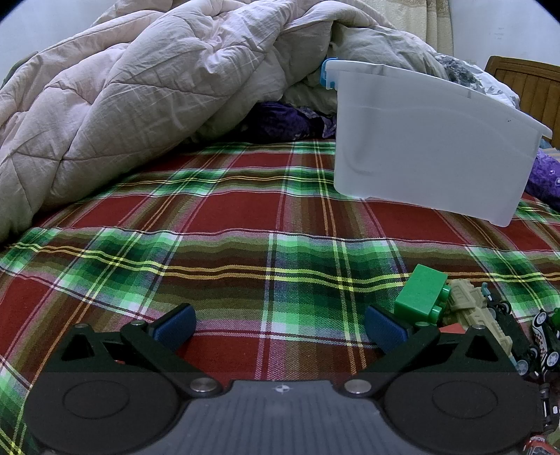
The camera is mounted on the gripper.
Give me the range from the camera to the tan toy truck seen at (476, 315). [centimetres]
10.6 centimetres
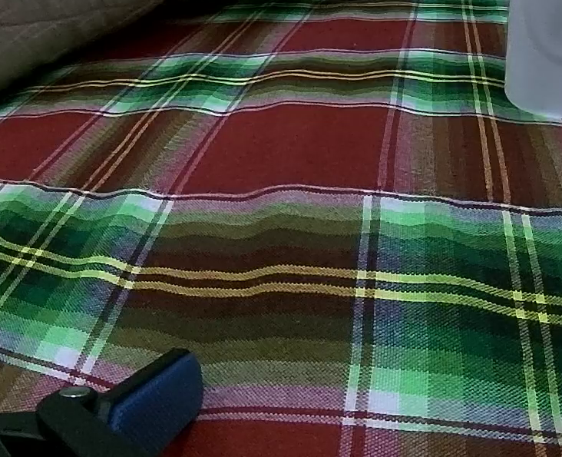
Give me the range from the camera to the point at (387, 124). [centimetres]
24.8 centimetres
